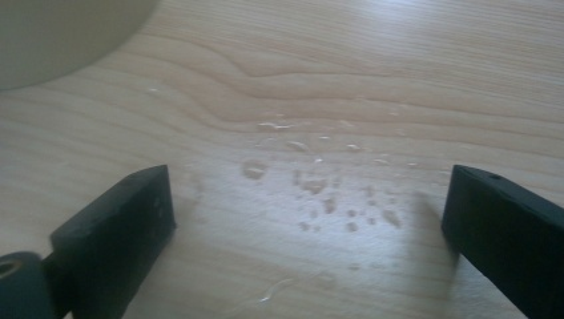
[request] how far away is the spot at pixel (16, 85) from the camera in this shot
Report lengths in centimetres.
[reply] 13.0cm or so.
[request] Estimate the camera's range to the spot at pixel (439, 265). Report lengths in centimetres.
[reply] 10.0cm.
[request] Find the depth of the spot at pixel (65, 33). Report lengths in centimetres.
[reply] About 14.2cm from the camera.
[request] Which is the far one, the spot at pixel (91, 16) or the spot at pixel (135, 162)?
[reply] Looks like the spot at pixel (91, 16).
